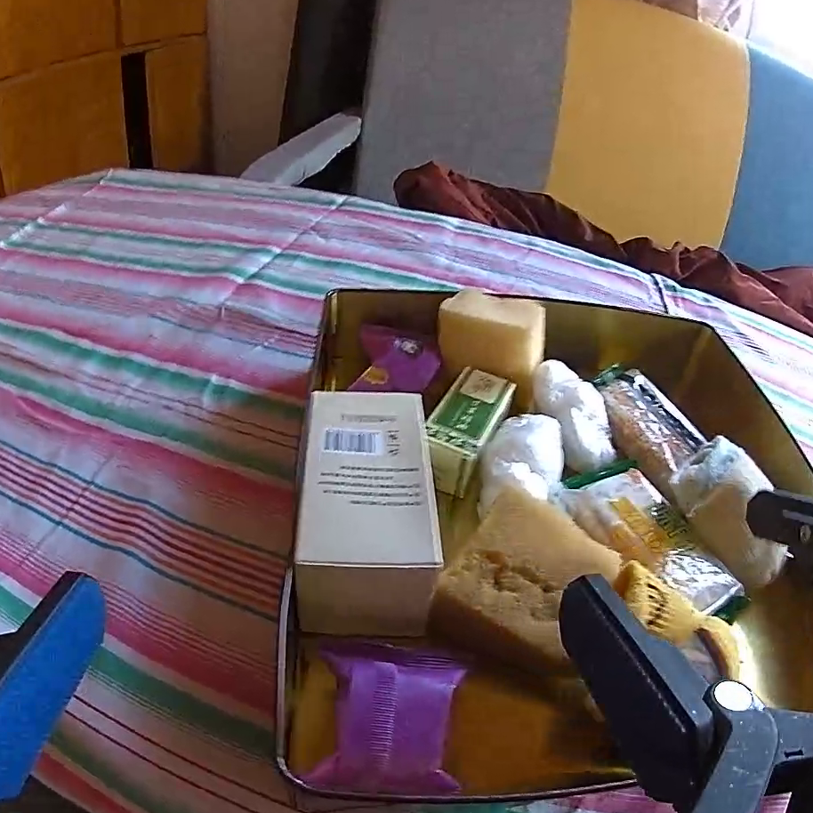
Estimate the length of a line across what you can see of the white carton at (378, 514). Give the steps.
Physical size ~ 5.2 cm
Opposite edges: (297, 512), (437, 516)
Size in pixels = sqrt((437 - 297)**2 + (516 - 512)**2) = 140 px
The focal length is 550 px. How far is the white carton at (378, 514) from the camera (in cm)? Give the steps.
Distance from the camera = focal length * physical size / size in pixels = 550 * 5.2 / 140 = 20.4 cm
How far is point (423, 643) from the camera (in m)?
0.210
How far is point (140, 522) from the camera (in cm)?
26.1
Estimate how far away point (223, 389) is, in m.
0.340
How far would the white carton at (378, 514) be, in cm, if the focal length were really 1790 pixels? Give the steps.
Distance from the camera = focal length * physical size / size in pixels = 1790 * 5.2 / 140 = 66.5 cm
